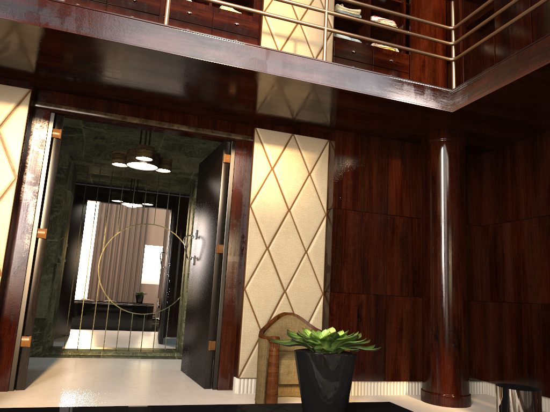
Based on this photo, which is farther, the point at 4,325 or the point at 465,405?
the point at 465,405

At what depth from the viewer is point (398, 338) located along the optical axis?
3.50 meters

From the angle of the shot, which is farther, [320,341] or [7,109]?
[7,109]

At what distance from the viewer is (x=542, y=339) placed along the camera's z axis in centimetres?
325

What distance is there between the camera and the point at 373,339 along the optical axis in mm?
3443

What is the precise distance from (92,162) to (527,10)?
3.90 metres

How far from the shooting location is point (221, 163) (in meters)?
3.60

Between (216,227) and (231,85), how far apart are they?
1.06 metres

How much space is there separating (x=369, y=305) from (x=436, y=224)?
2.49 feet

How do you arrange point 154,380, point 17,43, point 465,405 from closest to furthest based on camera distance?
point 17,43
point 465,405
point 154,380

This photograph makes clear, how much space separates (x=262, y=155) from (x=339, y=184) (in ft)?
2.02

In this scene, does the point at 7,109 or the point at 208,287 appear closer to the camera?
the point at 7,109

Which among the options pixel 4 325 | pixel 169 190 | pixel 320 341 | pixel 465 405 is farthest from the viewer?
pixel 169 190

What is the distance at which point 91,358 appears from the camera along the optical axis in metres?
4.36

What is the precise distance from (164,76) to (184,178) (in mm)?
2261

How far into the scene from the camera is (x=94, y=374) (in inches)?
141

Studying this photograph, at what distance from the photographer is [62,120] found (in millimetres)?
3245

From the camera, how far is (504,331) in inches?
140

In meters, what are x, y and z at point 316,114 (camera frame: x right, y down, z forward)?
(0.29, -0.64, 3.35)

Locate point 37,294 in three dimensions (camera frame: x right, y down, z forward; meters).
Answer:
(-1.51, 0.57, 3.03)

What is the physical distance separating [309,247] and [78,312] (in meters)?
2.58

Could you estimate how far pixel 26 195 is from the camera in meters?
3.06

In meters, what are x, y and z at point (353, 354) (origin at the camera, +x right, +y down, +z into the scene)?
(0.19, 0.36, 1.17)
